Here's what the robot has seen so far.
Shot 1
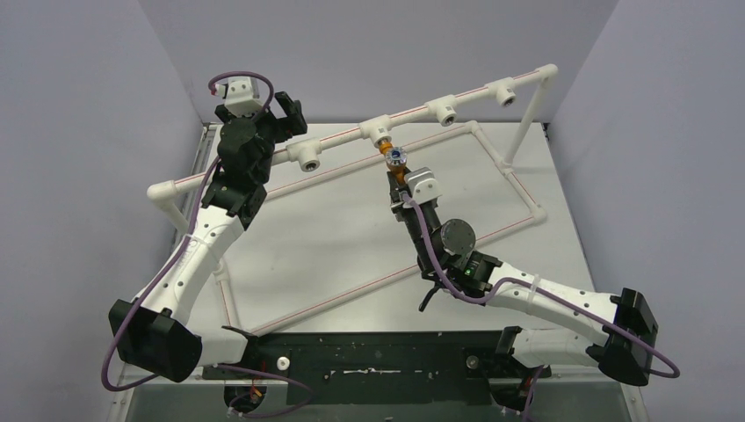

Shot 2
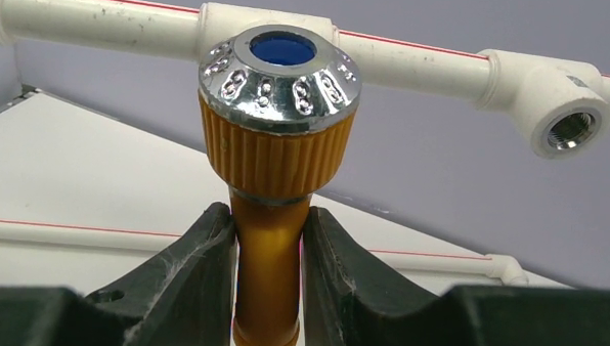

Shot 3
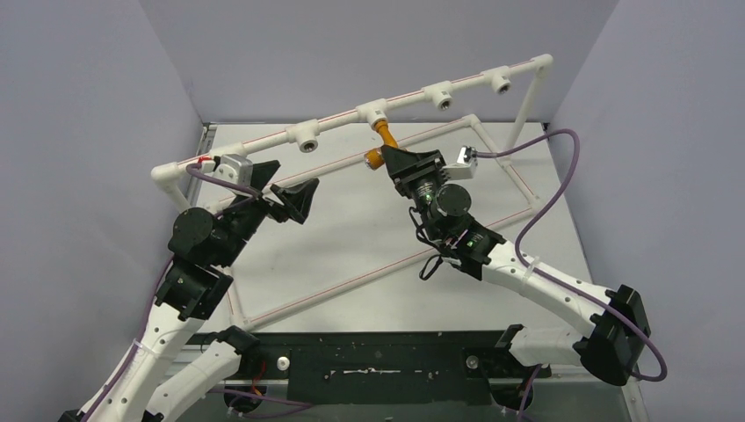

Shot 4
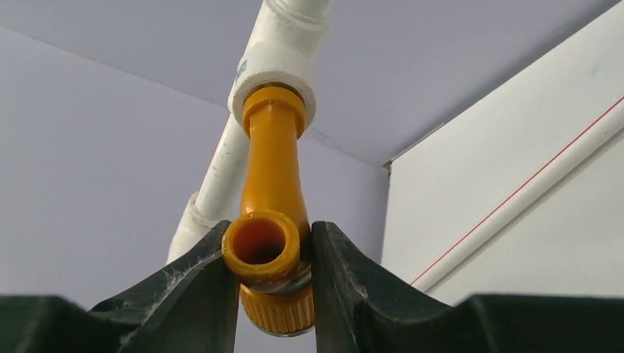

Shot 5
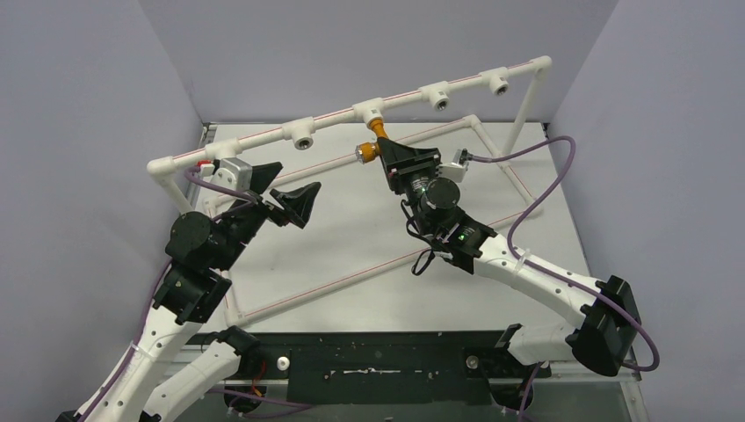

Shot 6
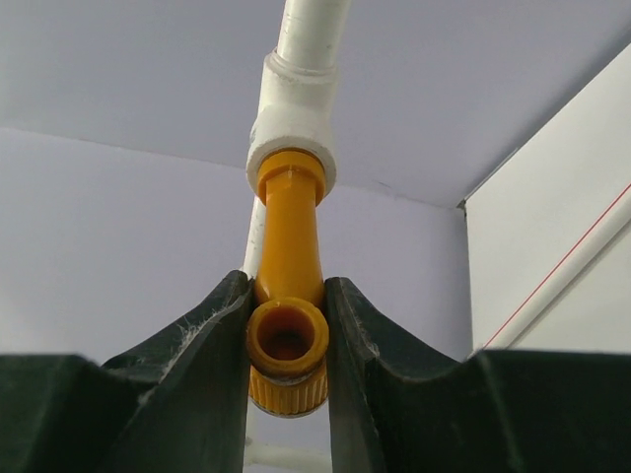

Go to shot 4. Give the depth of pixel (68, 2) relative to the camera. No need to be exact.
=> 638 millimeters
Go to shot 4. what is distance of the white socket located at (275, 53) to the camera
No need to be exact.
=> 171 millimeters
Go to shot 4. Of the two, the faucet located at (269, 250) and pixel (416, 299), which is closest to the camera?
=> pixel (416, 299)
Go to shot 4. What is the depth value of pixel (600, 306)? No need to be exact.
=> 35 millimeters
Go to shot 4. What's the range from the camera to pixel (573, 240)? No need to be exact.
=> 446 millimeters
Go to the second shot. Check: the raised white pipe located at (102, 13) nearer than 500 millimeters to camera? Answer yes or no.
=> yes
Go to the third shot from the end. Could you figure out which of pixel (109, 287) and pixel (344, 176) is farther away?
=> pixel (344, 176)
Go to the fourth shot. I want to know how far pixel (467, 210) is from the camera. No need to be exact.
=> 614 millimeters
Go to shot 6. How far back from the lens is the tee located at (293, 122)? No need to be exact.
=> 168 millimeters
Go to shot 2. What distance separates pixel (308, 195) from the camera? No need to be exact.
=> 115 millimeters
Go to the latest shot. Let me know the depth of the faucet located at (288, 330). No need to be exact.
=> 114 millimeters
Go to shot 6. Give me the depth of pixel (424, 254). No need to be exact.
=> 849 millimeters
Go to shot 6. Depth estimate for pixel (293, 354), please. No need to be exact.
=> 114 millimeters
